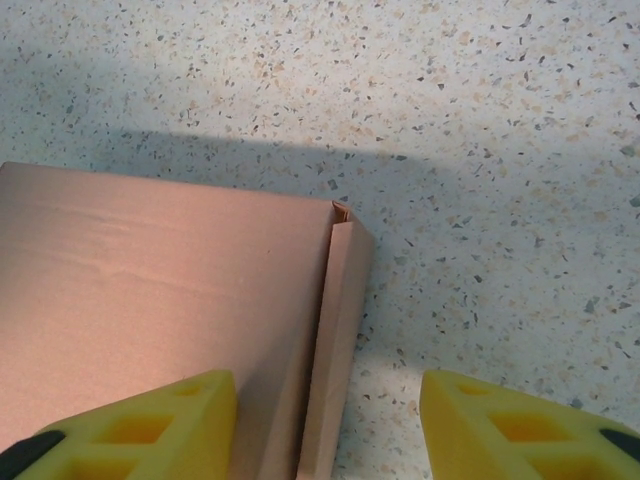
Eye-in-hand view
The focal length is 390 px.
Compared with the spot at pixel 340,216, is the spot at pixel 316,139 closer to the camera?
No
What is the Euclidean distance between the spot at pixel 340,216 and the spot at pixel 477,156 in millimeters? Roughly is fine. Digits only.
63
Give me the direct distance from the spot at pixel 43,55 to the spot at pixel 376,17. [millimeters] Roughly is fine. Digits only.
188
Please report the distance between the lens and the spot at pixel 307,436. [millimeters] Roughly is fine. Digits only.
107
